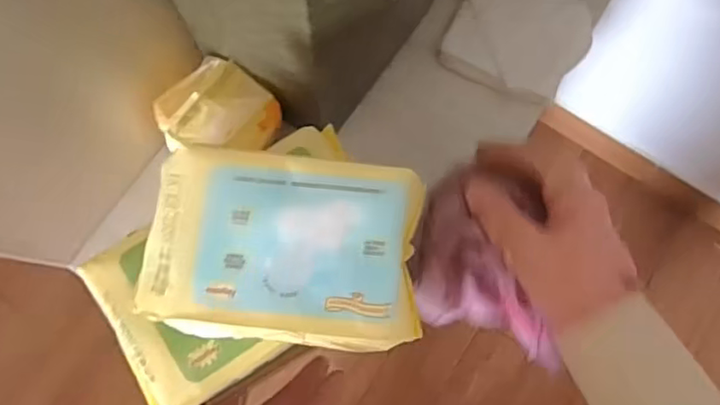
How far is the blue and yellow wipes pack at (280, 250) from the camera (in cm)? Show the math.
Edge pixels: (136, 286), (420, 319)
Physical size ≈ 12.7 cm
Size in the image = sqrt((420 - 136)^2 + (319 - 286)^2) = 286 px
Focal length ≈ 600 px
Depth = focal length * physical size / size in the image = 600 * 12.7 / 286 = 26.6 cm
